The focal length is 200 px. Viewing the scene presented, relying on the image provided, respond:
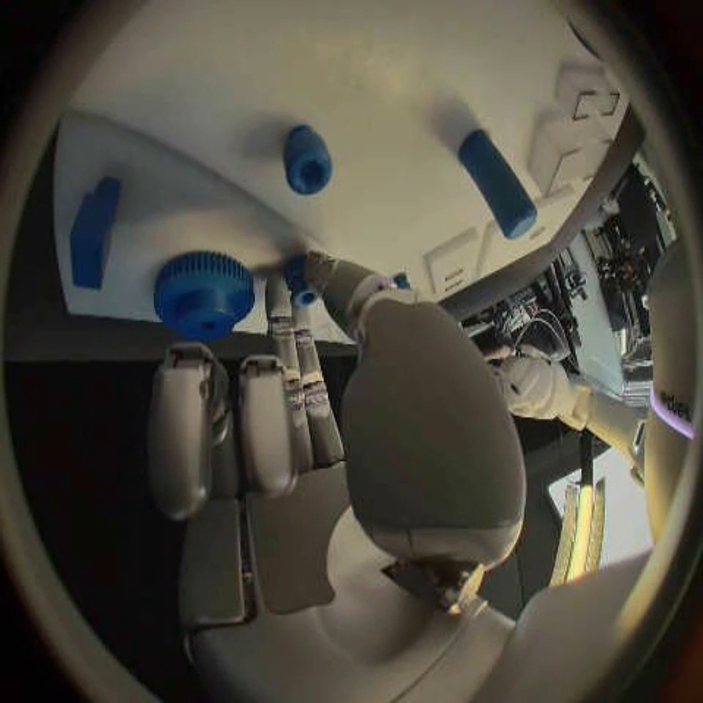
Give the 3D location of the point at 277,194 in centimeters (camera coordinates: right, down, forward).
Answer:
(-2.6, -4.7, 6.2)

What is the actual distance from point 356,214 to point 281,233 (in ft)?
0.130

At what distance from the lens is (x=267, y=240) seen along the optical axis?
94 millimetres

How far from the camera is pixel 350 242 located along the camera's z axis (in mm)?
106

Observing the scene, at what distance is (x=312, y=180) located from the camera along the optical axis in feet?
0.158

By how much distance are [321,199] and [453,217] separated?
106mm

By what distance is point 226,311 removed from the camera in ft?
0.323

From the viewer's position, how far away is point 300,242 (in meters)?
0.105

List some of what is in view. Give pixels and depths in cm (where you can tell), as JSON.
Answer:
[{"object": "small blue peg", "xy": [302, 279]}, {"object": "blue gear", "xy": [205, 292], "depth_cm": 8.7}]

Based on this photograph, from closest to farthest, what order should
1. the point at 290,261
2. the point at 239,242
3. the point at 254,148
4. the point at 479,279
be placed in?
the point at 254,148, the point at 239,242, the point at 290,261, the point at 479,279

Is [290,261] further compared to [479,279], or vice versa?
[479,279]

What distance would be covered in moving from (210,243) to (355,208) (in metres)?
0.072

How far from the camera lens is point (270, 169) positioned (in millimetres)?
52

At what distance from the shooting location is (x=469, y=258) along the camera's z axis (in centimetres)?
17.7

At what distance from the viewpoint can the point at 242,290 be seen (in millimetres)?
104

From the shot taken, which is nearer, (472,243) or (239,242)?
(239,242)

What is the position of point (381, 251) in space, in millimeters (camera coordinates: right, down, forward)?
(24, -57, 133)

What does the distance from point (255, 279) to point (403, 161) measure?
10.0cm
